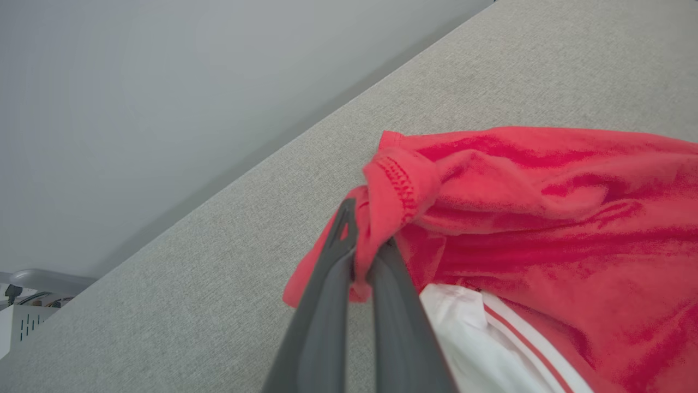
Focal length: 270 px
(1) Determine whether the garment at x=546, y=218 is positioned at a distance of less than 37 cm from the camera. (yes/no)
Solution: Yes.
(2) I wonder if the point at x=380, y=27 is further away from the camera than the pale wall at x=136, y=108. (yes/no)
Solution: Yes.
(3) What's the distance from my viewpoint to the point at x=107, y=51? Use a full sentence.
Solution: The distance from the camera to the point at x=107, y=51 is 0.287 m.
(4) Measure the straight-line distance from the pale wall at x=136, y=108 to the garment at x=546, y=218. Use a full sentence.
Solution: Going straight from the pale wall at x=136, y=108 to the garment at x=546, y=218 covers 0.467 m.
